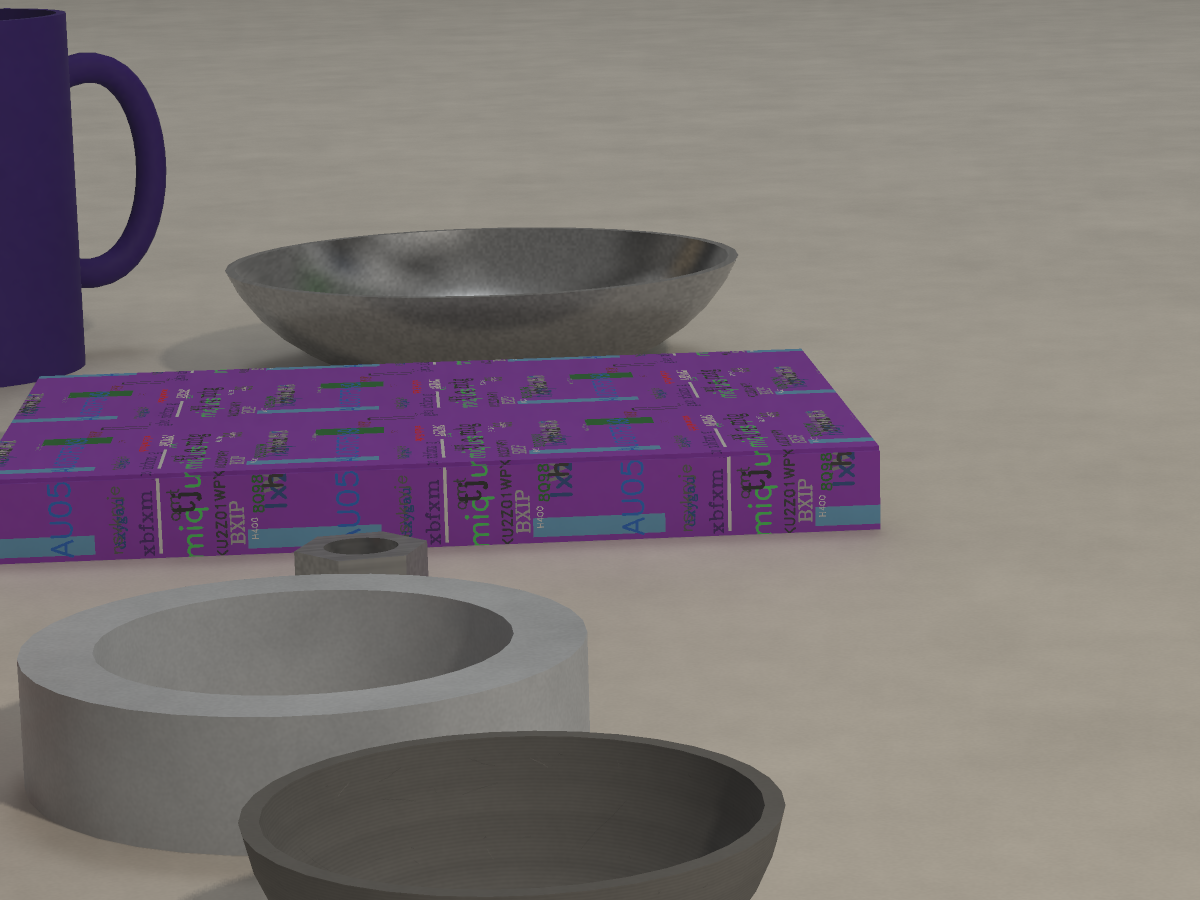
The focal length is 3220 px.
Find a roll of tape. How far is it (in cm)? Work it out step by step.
Position in the image: (274, 643)
Endpoints: (22, 736), (588, 688)
Apparent span = √((588 − 22)² + (736 − 688)²) = 568 px
Actual span ≈ 10.0 cm
Depth = focal length × actual span ÷ apparent span = 3220 × 10.0 ÷ 568 = 56.7 cm
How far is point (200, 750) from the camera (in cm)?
53.6
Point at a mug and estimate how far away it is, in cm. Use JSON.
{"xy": [49, 193], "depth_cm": 100.5}
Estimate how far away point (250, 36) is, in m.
2.63
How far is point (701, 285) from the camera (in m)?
0.96
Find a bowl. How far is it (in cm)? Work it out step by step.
Position in the image: (480, 273)
Endpoints: (245, 302), (721, 285)
Apparent span = √((721 − 245)² + (302 − 285)²) = 476 px
Actual span ≈ 14.3 cm
Depth = focal length × actual span ÷ apparent span = 3220 × 14.3 ÷ 476 = 96.7 cm
